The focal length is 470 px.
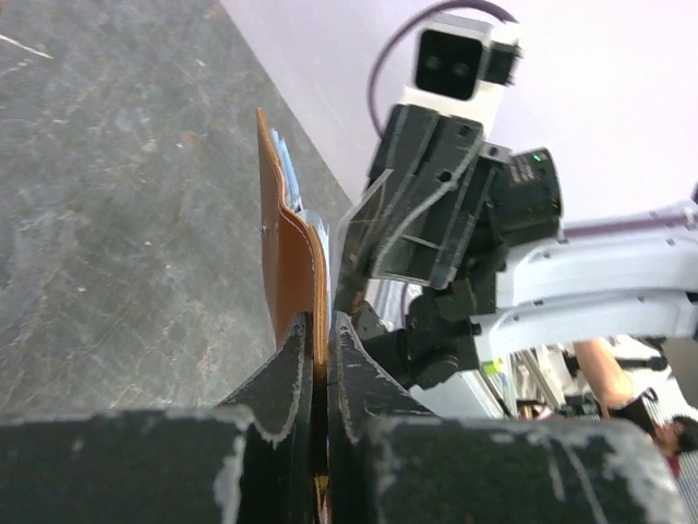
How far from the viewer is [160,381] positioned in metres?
0.32

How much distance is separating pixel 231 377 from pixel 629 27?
2.045 feet

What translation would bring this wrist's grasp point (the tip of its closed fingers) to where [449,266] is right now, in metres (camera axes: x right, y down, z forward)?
(0.070, -0.016, 0.143)

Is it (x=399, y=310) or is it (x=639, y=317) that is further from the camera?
(x=399, y=310)

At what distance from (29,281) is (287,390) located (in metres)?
0.26

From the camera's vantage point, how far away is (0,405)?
23.3cm

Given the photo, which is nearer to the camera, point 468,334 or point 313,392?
point 313,392

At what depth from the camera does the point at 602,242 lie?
395mm

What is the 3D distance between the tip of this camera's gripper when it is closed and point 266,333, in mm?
304

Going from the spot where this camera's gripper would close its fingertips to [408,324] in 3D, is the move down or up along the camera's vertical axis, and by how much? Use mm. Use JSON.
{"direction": "down", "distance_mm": 47}

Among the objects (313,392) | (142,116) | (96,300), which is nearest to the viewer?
(313,392)

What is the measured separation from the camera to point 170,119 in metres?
0.44

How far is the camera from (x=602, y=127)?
660mm

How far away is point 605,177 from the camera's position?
0.70 meters

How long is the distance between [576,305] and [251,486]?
460 millimetres

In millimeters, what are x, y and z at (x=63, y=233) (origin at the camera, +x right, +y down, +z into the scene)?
(-188, -19, 301)

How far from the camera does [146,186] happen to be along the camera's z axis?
0.38 meters

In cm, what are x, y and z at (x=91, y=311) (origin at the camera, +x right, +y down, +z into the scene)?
(-16.7, 3.2, 29.6)

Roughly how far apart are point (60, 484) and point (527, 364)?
1.45m

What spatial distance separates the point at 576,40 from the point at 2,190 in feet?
2.13

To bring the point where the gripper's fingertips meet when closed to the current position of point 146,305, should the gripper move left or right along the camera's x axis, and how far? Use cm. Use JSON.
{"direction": "left", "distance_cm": 13.9}

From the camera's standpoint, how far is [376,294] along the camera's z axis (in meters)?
0.69

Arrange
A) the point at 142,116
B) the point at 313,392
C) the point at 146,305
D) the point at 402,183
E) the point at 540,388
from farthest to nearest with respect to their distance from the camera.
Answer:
the point at 540,388 > the point at 142,116 > the point at 146,305 > the point at 402,183 > the point at 313,392

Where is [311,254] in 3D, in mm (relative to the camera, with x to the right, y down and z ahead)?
(-11, -2, 138)

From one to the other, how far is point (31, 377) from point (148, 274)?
0.375ft

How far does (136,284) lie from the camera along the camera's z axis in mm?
336

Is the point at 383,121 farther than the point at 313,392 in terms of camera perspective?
Yes
